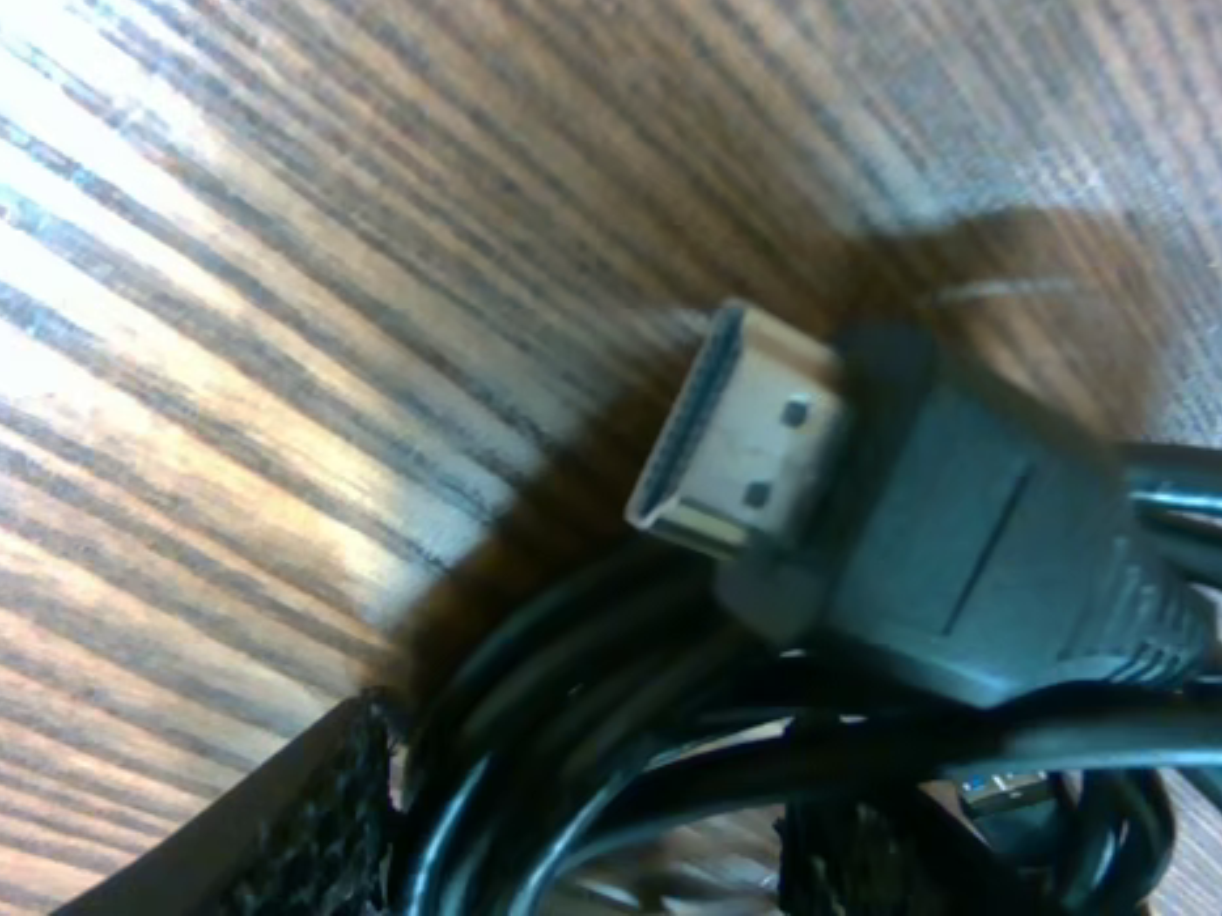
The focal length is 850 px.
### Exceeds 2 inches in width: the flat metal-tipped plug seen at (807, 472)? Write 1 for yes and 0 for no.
0

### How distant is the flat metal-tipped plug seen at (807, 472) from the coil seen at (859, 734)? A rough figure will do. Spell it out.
One inch

